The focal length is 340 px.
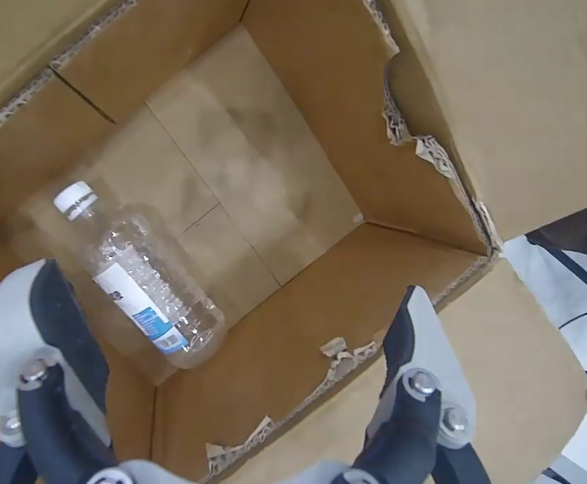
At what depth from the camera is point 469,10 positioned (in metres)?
0.181

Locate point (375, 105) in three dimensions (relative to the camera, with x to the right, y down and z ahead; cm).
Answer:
(5.2, -8.8, 23.2)

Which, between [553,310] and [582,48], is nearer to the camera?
[582,48]

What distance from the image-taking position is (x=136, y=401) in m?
0.273

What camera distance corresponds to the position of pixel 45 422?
0.202 ft

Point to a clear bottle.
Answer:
[144, 292]

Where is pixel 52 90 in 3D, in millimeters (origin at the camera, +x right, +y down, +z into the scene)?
(-117, -76, 150)

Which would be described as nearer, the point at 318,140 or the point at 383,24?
the point at 383,24

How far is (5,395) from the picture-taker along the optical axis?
0.070 meters

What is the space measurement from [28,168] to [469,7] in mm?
276

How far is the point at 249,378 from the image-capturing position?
25.9cm

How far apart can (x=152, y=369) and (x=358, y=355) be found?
225 mm

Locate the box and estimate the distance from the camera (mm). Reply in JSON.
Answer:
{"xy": [291, 47], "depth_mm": 267}

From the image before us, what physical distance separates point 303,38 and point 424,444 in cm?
25.4

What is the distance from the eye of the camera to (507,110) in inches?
7.92

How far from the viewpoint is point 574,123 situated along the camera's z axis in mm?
201

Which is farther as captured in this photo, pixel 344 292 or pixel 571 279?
pixel 571 279

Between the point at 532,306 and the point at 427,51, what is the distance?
17.2cm

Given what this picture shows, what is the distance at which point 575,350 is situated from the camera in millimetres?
1511
